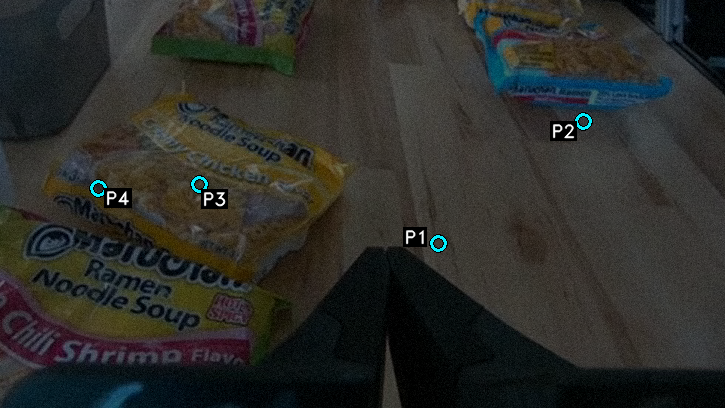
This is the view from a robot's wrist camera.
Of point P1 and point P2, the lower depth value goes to point P1.
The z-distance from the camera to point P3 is 23.9 centimeters.
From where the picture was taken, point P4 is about 23.3 centimeters away.
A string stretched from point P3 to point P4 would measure 4.9 centimeters.
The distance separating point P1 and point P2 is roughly 19.6 centimeters.
